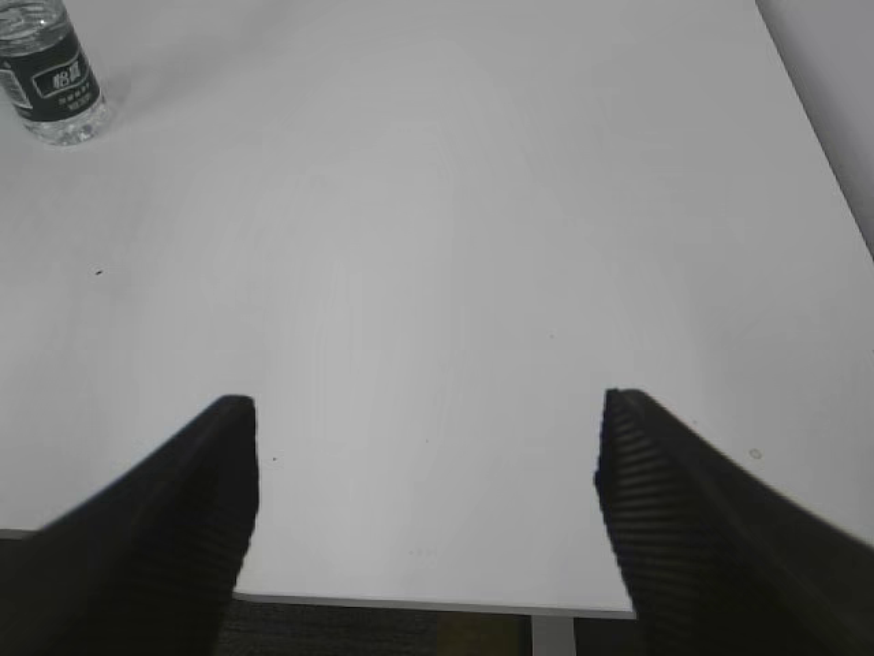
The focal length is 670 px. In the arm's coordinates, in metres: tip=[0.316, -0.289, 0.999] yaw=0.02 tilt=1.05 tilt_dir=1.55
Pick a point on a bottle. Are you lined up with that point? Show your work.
Bottle: at (47, 75)
Spot straight below the gripper: (396, 655)
Offset right in the image ≈ -0.233 m
Offset up in the image ≈ 0.332 m
Image right, in the arm's axes = (cos(yaw), sin(yaw)) = (cos(0.02), sin(0.02)) = (1.000, 0.020)
Image up, in the arm's axes = (-sin(yaw), cos(yaw)) = (-0.020, 1.000)
Move = offset right * image right + offset up * image up = -0.233 * (1.000, 0.020) + 0.332 * (-0.020, 1.000) = (-0.240, 0.327) m
New position = tip + move = (0.316, -0.289) + (-0.240, 0.327) = (0.076, 0.038) m
Length of the move = sqrt((-0.240)^2 + 0.327^2) = 0.406 m
Lined up (within 0.02 m)? 0.406 >= 0.02, so no
